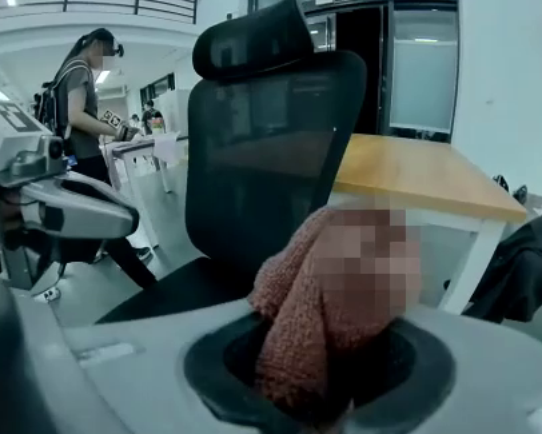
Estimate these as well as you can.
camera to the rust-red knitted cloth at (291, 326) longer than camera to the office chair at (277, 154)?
no

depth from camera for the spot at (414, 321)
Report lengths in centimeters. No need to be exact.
6

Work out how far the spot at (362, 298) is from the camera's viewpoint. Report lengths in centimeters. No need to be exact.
7

